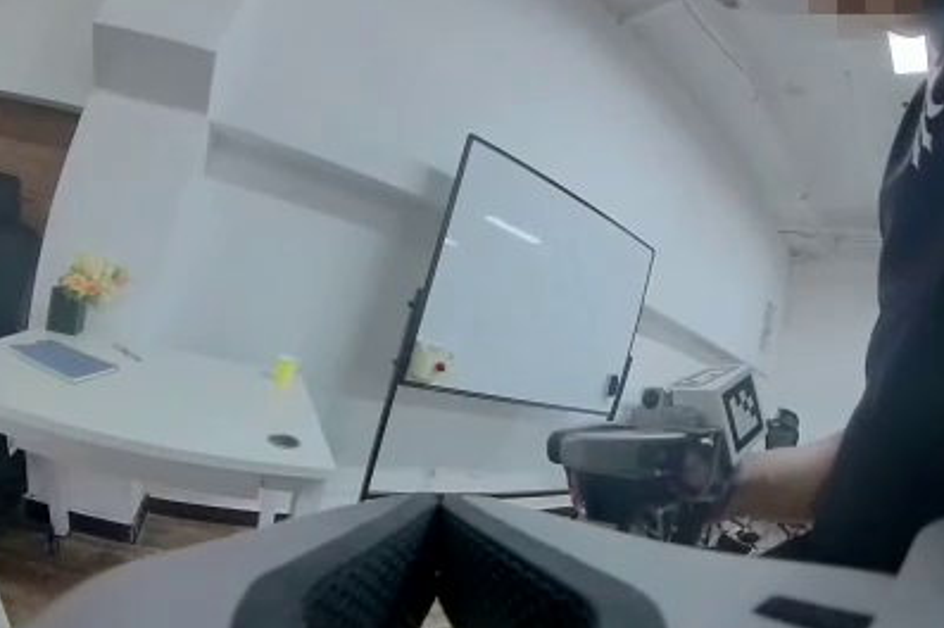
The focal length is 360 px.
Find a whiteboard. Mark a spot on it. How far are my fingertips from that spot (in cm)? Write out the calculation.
Where the fingertips would meet: at (458, 486), depth ≈ 11.0 cm
Whiteboard: at (538, 279), depth ≈ 134.9 cm
Forward = object depth - fingertip depth = 134.9 - 11.0 = 123.9 cm
Right of the fingertips ≈ 39.7 cm
Down from the fingertips ≈ -22.0 cm
Distance = sqrt(forward^2 + right^2 + down^2) = sqrt(123.9^2 + 39.7^2 + (-22.0)^2) = 132.0 cm
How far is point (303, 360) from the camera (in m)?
1.304
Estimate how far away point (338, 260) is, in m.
1.303
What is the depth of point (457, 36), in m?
1.215
